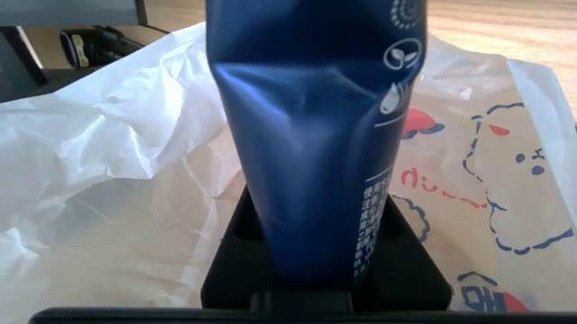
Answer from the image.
Q: How far back from the lens is the spot at (396, 283) (centimeters)?
A: 6.8 centimetres
Q: Camera-to-spot at (425, 279) range (centimeters)?
A: 6.9 centimetres
Q: distance from camera to the spot at (47, 20) (centimeters)?
A: 35.9 centimetres
Q: How far from the camera would you say the spot at (18, 76) is (centimeters)?
A: 43.8 centimetres
Q: Under 30 centimetres from the camera, the spot at (15, 55)?
A: No
Q: Not the pixel distance, the real one: how far is the spot at (396, 283) from the spot at (15, 55) (centimeters)?
A: 56.6 centimetres
